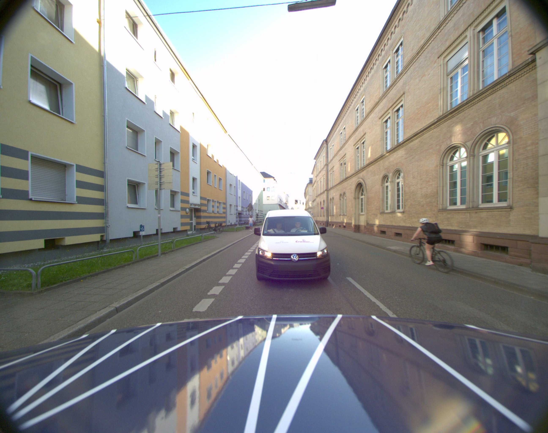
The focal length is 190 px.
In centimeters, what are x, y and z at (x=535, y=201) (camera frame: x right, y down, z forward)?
(732, -47, 542)

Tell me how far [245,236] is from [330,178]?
62.3 feet

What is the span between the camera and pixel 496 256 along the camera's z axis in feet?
21.1

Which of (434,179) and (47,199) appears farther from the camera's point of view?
(434,179)

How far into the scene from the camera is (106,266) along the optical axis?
226 inches

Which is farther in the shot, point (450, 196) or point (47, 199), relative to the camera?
point (450, 196)

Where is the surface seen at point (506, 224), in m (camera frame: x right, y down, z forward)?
(7.36, 0.20, 6.11)

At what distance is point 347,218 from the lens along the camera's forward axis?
71.9ft

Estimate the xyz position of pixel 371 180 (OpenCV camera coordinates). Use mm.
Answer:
(7846, -3059, 15599)

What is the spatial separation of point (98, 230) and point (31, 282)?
4644 mm

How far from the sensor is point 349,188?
21.1m

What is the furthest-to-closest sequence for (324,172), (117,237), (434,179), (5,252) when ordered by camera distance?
(324,172) > (434,179) > (117,237) > (5,252)

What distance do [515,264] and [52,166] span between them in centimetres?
1473

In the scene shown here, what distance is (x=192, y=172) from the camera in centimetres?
1545

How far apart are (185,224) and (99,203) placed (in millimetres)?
6706

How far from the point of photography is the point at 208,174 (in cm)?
1935

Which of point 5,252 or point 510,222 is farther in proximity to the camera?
point 510,222

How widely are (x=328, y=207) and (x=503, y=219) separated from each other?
81.9ft

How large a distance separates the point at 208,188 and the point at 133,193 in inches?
332

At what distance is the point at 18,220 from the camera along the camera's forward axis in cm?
522

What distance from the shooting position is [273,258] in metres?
4.09

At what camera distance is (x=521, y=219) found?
225 inches

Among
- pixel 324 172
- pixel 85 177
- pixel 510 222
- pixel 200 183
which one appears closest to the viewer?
pixel 510 222
